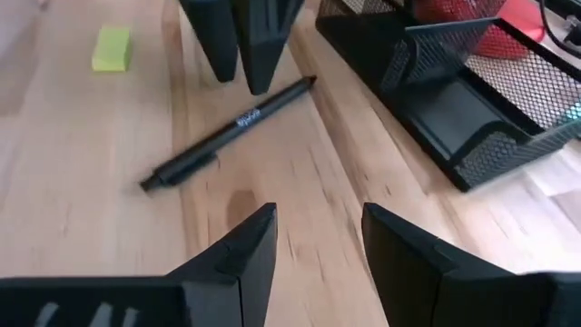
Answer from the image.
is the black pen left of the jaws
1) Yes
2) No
1) Yes
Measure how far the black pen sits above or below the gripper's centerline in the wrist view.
Up 0.9 cm.
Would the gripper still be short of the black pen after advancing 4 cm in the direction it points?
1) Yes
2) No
1) Yes
